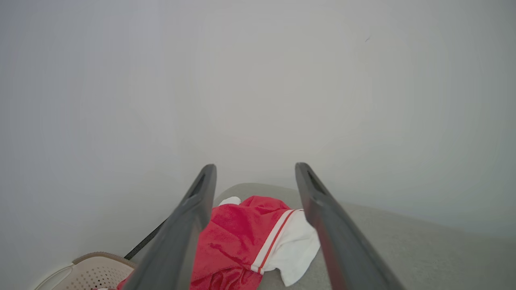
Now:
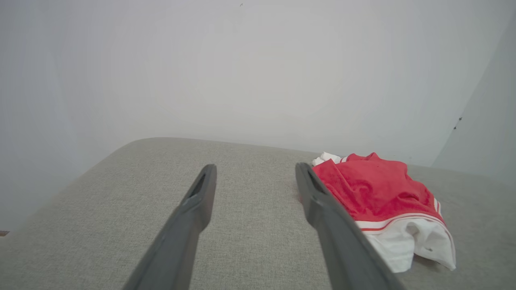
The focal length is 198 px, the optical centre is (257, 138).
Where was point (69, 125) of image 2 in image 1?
[189, 152]
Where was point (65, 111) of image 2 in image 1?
[188, 140]
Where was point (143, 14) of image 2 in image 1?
[266, 57]
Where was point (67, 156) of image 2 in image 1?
[183, 176]
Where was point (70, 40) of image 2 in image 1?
[199, 81]
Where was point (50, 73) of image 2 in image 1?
[180, 108]
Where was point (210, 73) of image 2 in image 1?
[328, 115]
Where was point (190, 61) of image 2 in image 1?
[307, 103]
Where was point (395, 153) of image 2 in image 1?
out of view
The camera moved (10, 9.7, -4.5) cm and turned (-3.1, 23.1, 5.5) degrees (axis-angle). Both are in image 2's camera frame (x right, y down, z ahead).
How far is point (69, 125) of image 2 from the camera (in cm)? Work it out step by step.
Match in image 1: (189, 152)
Lens distortion: too large to triangulate
Estimated depth ≈ 64.1 cm
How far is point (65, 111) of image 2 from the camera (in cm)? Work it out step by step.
Match in image 1: (188, 140)
Lens distortion: too large to triangulate
Estimated depth ≈ 61.6 cm
